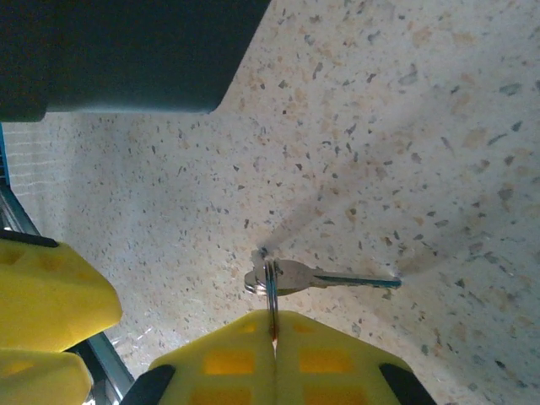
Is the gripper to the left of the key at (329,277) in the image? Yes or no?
yes
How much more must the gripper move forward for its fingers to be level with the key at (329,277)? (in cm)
The key at (329,277) is 1.7 centimetres ahead.
